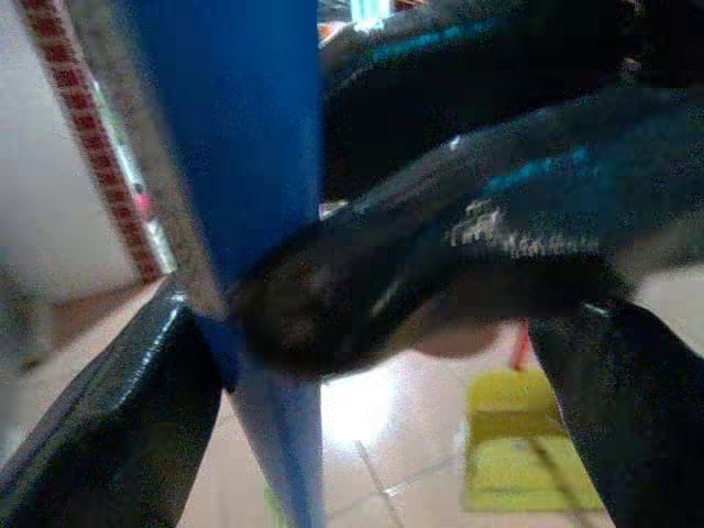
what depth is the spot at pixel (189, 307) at 6.6 centimeters.
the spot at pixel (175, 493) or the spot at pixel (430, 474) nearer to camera The spot at pixel (175, 493).
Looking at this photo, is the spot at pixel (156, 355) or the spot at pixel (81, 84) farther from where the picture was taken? The spot at pixel (81, 84).
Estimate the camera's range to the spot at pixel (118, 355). 6.3 centimeters.
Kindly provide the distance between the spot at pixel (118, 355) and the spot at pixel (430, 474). 91.5 centimeters.
